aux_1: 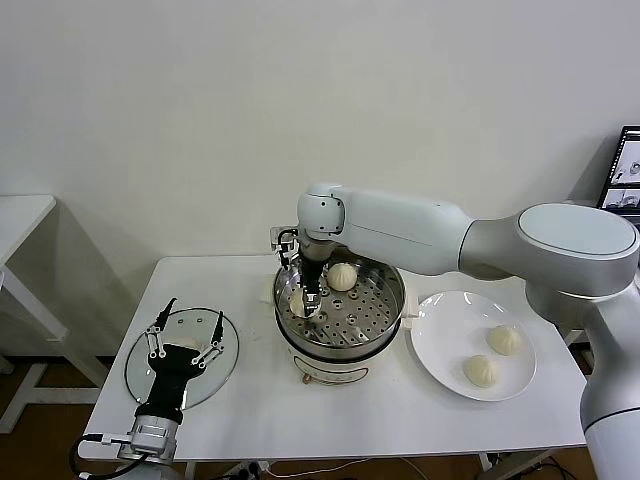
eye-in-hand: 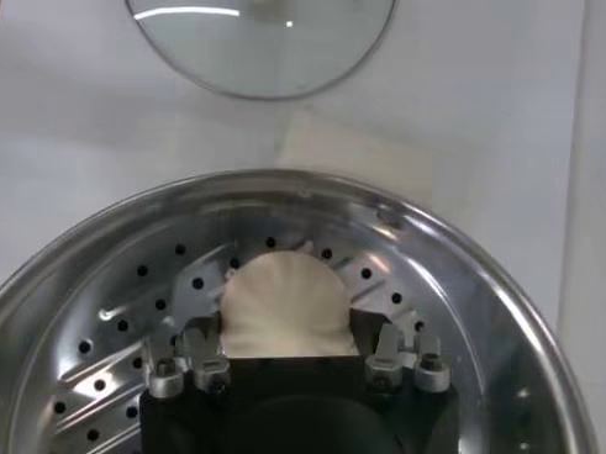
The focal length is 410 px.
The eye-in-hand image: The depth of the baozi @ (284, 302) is 9 inches.
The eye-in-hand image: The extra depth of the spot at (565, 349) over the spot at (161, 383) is 11 inches.
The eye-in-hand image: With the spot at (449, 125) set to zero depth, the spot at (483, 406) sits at -8 inches.
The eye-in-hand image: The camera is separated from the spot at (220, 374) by 6 inches.
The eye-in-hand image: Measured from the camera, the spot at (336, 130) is 16 inches away.
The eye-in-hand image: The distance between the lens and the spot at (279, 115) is 16 inches.
